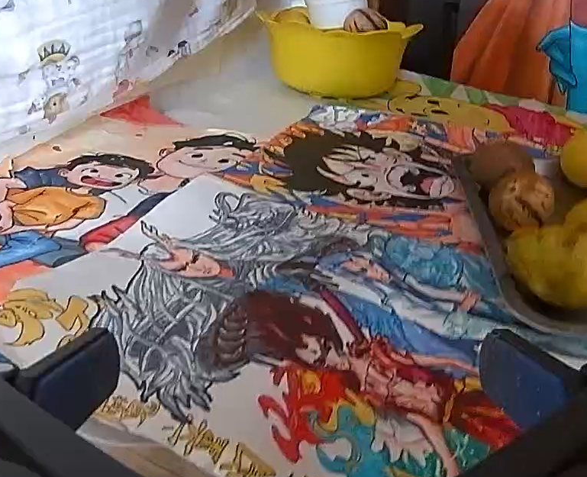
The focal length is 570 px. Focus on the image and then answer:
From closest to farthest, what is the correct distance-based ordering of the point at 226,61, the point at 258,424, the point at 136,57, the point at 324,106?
the point at 258,424 < the point at 136,57 < the point at 324,106 < the point at 226,61

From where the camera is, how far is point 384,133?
23.35 inches

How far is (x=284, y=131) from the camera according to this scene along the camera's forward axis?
575mm

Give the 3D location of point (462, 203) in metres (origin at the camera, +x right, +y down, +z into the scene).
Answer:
(0.141, -0.028, 0.455)

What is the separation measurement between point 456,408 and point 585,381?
0.162 metres

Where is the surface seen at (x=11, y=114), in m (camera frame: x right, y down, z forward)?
(-0.208, -0.088, 0.374)

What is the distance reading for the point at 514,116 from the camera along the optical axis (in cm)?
71.6

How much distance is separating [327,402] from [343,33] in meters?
0.496

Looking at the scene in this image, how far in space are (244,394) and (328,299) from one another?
9.1 cm

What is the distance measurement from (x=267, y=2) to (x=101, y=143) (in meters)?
0.356

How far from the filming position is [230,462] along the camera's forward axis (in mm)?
192

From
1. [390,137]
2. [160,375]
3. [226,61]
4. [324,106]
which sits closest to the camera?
[160,375]

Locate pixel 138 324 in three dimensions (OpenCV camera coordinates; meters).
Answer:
(-0.075, 0.043, 0.266)

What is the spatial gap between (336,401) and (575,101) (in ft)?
3.075

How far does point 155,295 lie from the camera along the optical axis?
0.296 metres

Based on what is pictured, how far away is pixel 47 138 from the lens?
455 mm

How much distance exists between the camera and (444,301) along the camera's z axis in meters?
0.326

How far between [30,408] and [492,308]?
290mm

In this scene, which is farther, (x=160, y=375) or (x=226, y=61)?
(x=226, y=61)

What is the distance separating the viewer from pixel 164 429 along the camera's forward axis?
0.653 ft

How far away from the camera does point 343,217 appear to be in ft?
1.344

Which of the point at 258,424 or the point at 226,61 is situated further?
the point at 226,61

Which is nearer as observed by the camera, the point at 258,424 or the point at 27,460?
the point at 27,460
